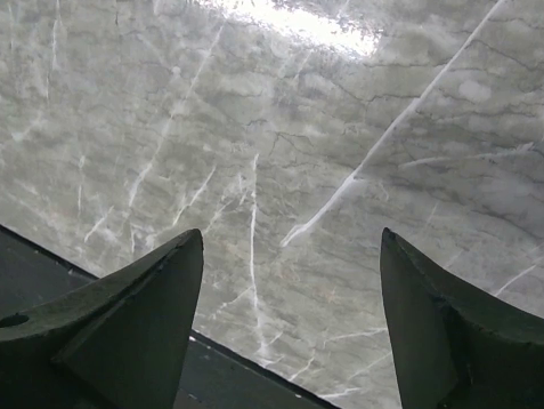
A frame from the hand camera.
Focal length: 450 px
Question: Seen from the camera, which is farther off, point <84, 95> or point <220, 117>?
Answer: Point <84, 95>

Question: Seen from the camera, which is farther off, point <226, 290> or point <14, 335>?
Answer: Point <226, 290>

Question: Seen from the camera, which is farther off, point <97, 194> or point <520, 259>?
Answer: Point <97, 194>

Question: Point <59, 174> — depth? Roughly is fine.
Answer: 280mm

Question: dist point <220, 117> to point <84, 95>? Roughly is fine.
Answer: 82mm

